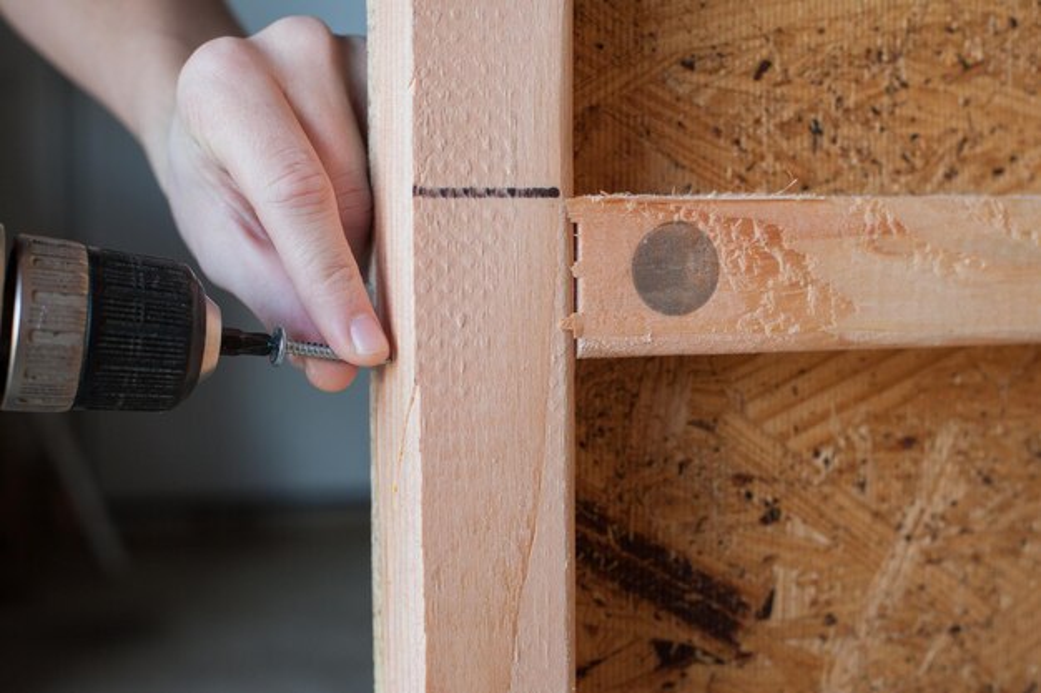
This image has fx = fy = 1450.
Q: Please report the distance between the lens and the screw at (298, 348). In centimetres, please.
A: 38.5cm
